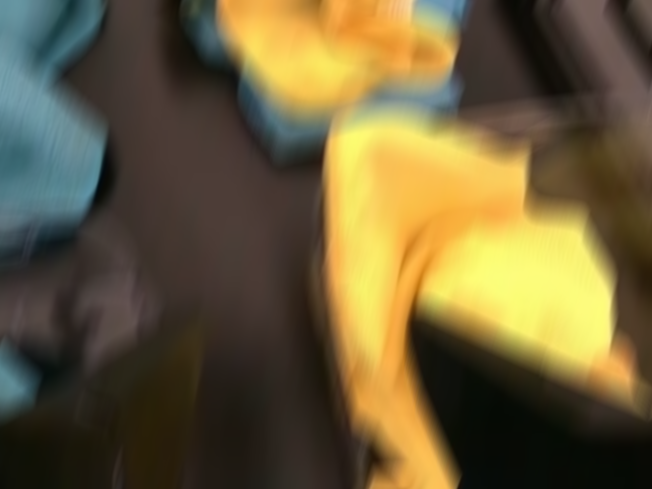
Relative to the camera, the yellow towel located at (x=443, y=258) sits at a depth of eight inches.
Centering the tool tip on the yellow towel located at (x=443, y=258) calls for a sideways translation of three inches right.
